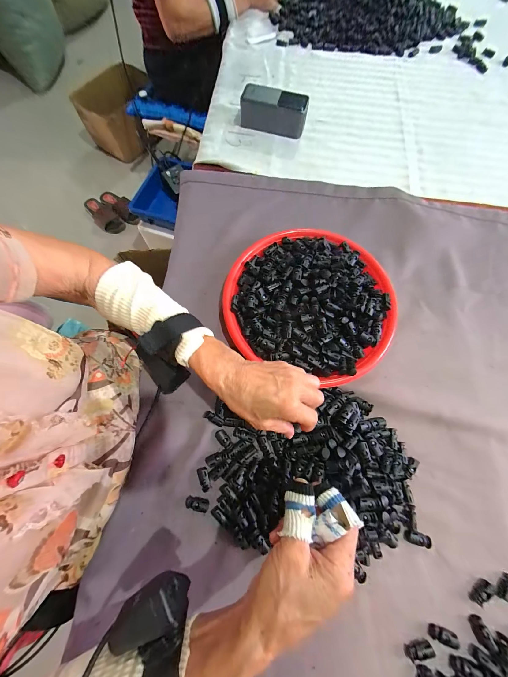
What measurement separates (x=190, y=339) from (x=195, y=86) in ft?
3.53

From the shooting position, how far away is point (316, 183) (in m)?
0.47

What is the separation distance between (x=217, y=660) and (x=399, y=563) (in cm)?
24.4

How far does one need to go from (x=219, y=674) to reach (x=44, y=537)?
0.563 feet

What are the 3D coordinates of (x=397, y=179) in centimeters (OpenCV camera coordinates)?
(28.4, -31.6, 48.2)

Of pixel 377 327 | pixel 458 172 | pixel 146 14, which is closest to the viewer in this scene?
pixel 377 327

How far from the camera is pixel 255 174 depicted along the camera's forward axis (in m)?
0.48

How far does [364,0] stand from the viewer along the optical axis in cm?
60.5

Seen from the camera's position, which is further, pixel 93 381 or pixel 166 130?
pixel 166 130

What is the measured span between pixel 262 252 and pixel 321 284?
0.368 feet

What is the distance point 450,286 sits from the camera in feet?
1.35

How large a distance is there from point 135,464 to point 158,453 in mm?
31

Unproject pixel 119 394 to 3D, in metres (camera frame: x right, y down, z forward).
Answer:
(-0.169, 0.071, 0.305)

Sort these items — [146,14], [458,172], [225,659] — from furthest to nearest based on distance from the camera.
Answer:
[146,14] > [458,172] > [225,659]

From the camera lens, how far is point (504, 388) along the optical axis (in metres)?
0.36

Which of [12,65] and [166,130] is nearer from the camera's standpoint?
[166,130]

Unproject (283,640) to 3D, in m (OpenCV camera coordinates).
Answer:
(0.021, 0.214, 0.172)

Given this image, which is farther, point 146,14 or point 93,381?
point 146,14

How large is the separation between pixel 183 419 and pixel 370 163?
1.950ft

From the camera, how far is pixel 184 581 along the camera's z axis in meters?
0.22

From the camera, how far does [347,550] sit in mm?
193

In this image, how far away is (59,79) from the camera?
1260 mm

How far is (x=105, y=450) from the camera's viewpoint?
0.28m
